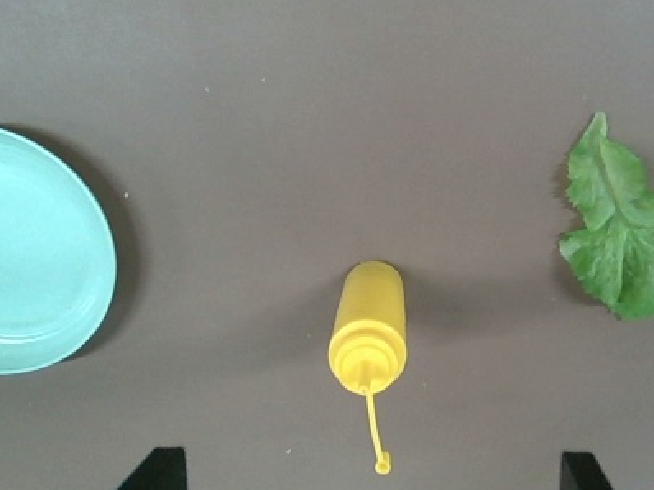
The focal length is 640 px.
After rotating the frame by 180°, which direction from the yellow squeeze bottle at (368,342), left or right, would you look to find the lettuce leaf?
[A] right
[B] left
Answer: B
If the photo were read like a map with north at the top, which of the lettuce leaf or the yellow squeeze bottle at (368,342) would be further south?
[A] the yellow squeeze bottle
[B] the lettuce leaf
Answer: A
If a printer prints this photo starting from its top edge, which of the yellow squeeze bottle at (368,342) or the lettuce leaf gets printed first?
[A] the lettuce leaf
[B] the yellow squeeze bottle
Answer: A
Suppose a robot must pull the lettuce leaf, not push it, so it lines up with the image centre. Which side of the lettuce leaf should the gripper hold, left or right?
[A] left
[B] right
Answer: A
